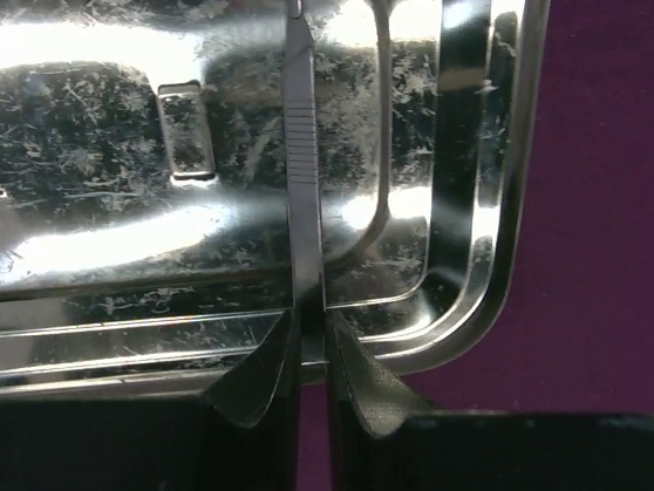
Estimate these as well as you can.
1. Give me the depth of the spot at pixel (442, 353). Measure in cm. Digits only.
15.6
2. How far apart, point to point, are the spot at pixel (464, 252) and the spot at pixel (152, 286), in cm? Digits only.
10.1
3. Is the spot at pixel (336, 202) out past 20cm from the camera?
Nope.
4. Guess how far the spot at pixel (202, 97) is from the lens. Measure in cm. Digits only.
12.6
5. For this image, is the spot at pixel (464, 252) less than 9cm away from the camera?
Nope.
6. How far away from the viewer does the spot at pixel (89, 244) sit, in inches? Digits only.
5.4
